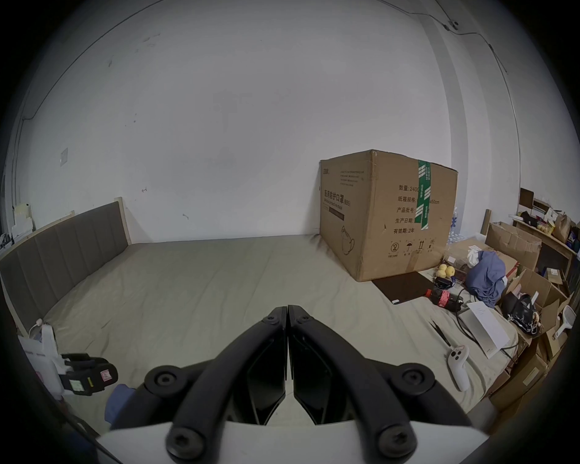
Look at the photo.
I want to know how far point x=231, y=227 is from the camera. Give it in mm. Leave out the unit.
1129
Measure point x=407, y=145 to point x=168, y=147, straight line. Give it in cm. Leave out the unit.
176.1
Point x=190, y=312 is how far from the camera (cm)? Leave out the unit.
46.2
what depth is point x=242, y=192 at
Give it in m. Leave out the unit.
1.059
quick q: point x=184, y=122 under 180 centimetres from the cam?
Yes.
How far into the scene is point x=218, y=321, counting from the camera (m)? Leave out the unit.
0.442
